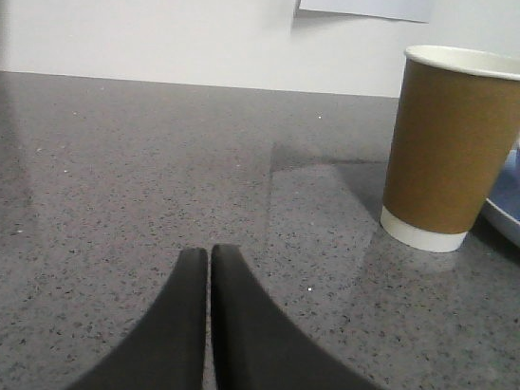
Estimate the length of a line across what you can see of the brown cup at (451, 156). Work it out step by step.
Physical size ≈ 14.6 cm
Endpoints: (437, 252), (468, 50)
Size in the image = sqrt((468 - 437)^2 + (252 - 50)^2) = 204 px
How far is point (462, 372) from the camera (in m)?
0.22
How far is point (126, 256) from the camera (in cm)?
26.8
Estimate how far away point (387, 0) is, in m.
0.65
